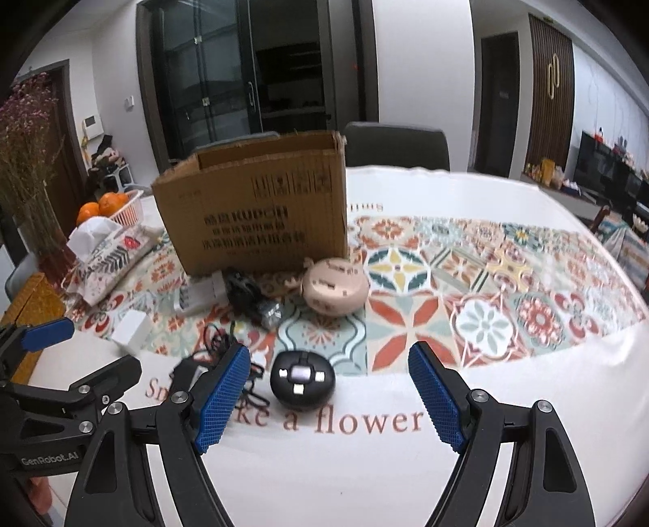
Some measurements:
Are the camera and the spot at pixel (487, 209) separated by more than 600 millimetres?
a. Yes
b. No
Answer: b
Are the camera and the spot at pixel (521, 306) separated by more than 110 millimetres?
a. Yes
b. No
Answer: a
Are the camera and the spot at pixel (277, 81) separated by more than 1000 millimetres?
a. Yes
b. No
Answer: a
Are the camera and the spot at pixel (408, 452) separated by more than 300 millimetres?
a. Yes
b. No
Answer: b
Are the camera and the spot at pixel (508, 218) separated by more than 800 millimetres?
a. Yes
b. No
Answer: b
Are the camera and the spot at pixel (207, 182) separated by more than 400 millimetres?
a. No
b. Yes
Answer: a
